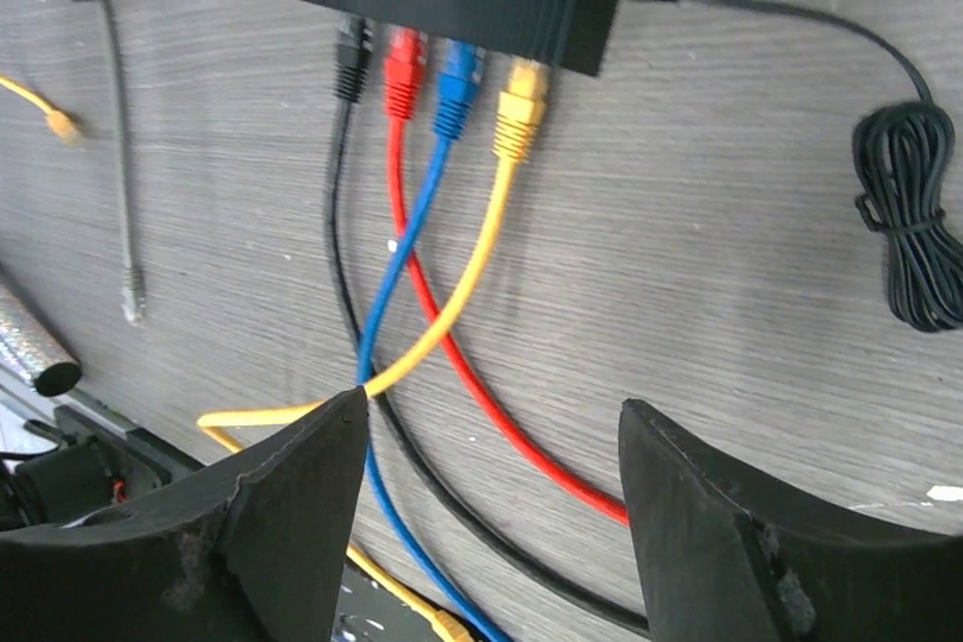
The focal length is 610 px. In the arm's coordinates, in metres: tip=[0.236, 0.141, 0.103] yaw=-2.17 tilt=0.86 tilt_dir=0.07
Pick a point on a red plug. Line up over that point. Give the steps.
Red plug: pixel (406, 45)
Going straight down, the gripper lands at: (637, 334)
Offset right in the image ~ -0.090 m
Offset up in the image ~ 0.105 m
Image right, in the arm's axes = (cos(yaw), sin(yaw)) = (cos(-2.17), sin(-2.17)) = (-0.564, -0.826)
Image up, in the arm's axes = (-sin(yaw), cos(yaw)) = (0.826, -0.564)
Move = offset right * image right + offset up * image up = -0.090 * (-0.564, -0.826) + 0.105 * (0.826, -0.564) = (0.137, 0.015) m
Target = tip + move = (0.236, 0.141) + (0.137, 0.015) = (0.373, 0.156) m
Distance to move = sqrt(0.137**2 + 0.015**2) = 0.138 m
Lined up before the move (within 0.02 m)? 0.138 >= 0.02, so no
